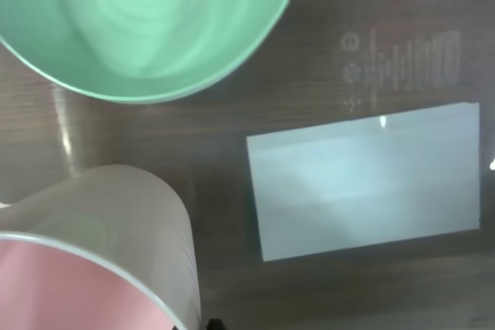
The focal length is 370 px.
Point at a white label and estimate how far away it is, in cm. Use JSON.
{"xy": [369, 181], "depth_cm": 20.3}
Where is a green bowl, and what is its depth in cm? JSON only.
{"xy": [134, 33], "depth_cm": 17.3}
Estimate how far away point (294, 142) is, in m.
0.199
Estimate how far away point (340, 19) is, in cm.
18.6
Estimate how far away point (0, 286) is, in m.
0.121
